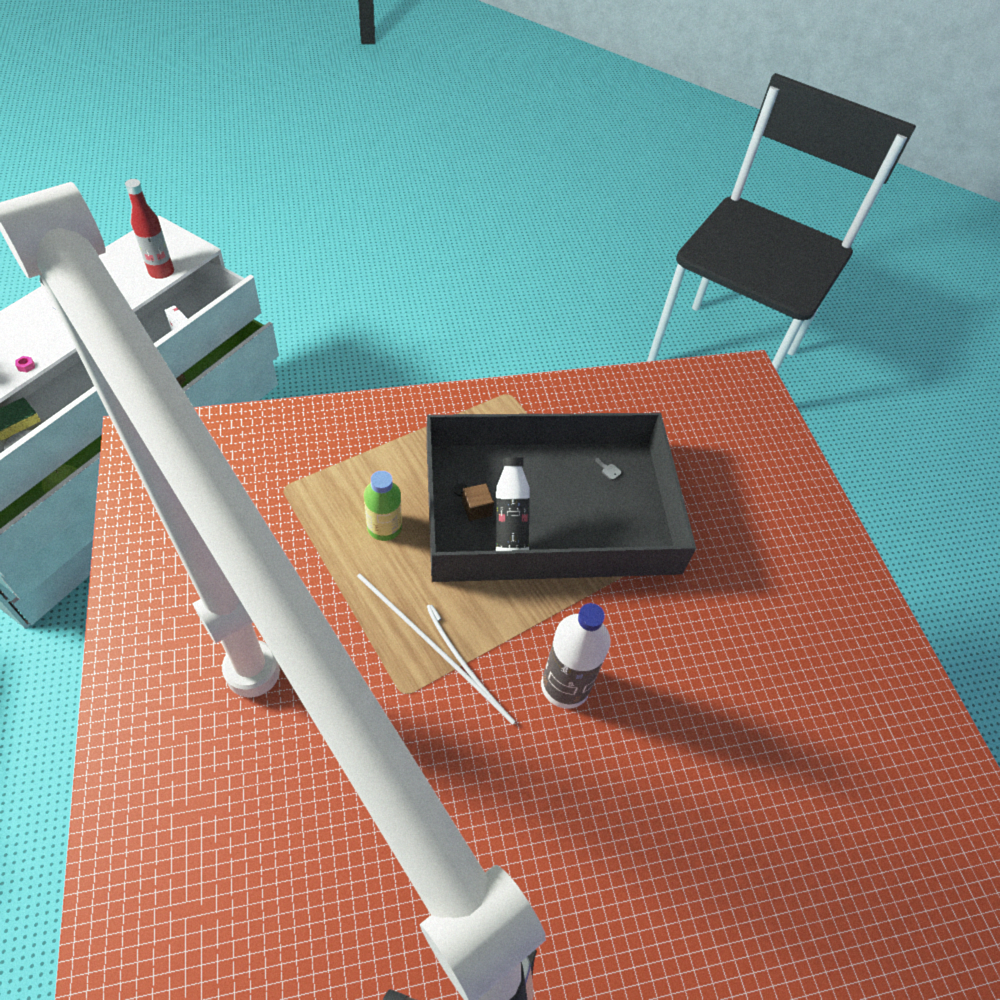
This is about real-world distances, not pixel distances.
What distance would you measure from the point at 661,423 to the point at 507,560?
1.177 ft

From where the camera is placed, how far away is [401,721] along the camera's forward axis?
1.052 m

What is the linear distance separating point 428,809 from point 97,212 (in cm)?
318.7

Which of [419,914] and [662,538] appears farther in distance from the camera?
[662,538]

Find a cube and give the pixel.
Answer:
(477,502)

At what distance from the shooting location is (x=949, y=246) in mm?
3326

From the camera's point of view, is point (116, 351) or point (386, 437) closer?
point (116, 351)

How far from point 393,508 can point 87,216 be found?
2.063ft

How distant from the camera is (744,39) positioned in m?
3.689

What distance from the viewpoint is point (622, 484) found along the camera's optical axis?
130.4 centimetres

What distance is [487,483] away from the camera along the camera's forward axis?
4.212 feet

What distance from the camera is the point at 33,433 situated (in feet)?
5.277

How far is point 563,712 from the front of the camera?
1.077 metres

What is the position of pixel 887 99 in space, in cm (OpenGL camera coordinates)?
(170.5, 176.2, -352.8)

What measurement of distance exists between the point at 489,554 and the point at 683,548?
0.281 m

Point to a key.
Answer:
[609, 470]

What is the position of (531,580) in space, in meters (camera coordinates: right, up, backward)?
(0.047, -0.119, -1.190)

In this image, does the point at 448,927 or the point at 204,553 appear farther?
the point at 204,553

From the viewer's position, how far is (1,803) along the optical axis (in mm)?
1797
